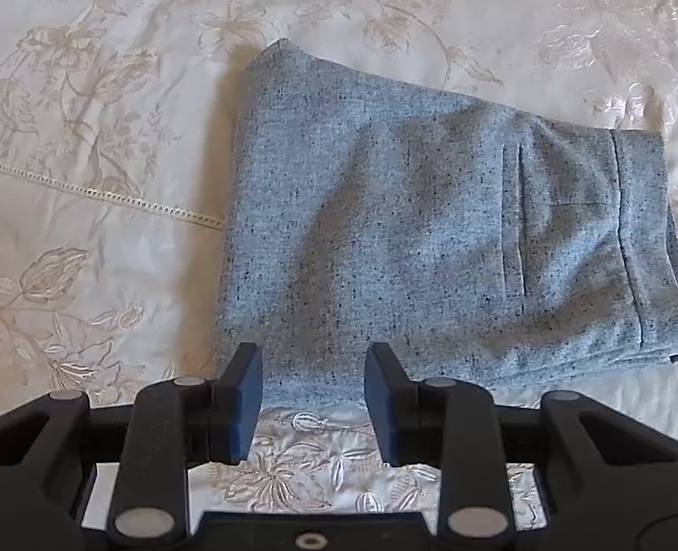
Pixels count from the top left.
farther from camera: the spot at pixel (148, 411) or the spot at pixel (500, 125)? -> the spot at pixel (500, 125)
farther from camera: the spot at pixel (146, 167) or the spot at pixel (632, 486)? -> the spot at pixel (146, 167)
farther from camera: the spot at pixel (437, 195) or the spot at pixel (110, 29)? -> the spot at pixel (110, 29)
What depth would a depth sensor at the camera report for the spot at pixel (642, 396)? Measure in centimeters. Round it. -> 33 cm
